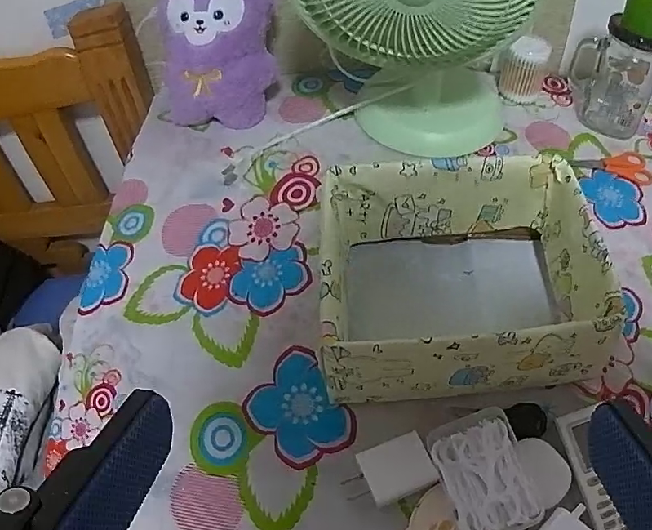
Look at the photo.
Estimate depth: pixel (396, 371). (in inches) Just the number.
12.2
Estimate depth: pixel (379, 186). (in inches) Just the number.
15.0
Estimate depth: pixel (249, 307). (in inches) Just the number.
16.7
